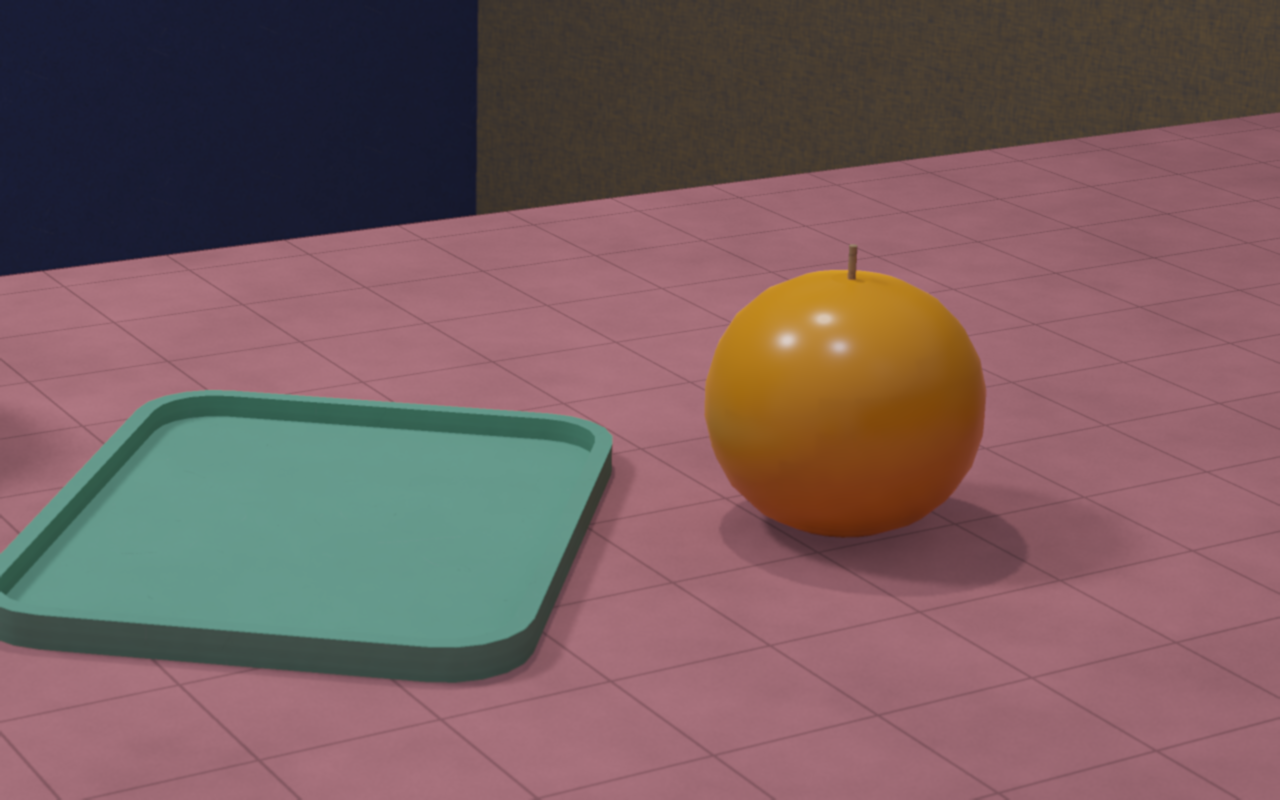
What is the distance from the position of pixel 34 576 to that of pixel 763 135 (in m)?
3.129

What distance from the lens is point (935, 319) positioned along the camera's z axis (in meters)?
0.846

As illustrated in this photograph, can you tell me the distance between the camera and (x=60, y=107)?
3.606 m

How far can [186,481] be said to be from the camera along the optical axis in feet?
2.926

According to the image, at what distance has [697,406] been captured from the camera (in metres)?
0.982

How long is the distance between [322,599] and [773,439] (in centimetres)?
13.7

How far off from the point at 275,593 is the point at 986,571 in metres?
0.206

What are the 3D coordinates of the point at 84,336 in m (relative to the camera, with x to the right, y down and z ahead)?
(-0.198, -0.023, 1.036)

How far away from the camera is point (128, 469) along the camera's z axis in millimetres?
901

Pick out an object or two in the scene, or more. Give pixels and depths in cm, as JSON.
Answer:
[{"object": "tray", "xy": [311, 537], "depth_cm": 85.1}]

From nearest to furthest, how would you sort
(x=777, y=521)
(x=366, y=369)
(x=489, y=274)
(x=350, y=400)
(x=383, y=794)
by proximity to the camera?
(x=383, y=794) → (x=777, y=521) → (x=350, y=400) → (x=366, y=369) → (x=489, y=274)

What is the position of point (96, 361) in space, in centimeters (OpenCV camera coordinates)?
(-18.9, -1.3, 101.0)

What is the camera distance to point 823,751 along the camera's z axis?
731 mm

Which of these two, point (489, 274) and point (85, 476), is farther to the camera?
point (489, 274)

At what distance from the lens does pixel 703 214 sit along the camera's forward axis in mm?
1216

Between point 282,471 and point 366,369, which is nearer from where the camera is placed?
point 282,471

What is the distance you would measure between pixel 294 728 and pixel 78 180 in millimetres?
3007

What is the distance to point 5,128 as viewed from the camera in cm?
354.6
